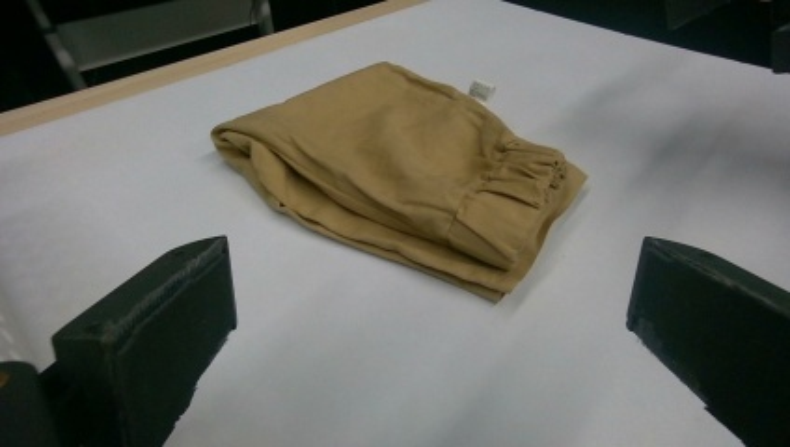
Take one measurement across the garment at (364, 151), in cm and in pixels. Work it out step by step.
Physical size ≈ 21.7 cm
Opposite edges: (260, 110), (551, 226)
Size in the image = sqrt((551 - 260)^2 + (226 - 110)^2) = 313 px
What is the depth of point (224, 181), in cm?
28.1
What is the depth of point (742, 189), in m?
0.29
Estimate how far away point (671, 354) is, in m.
0.08
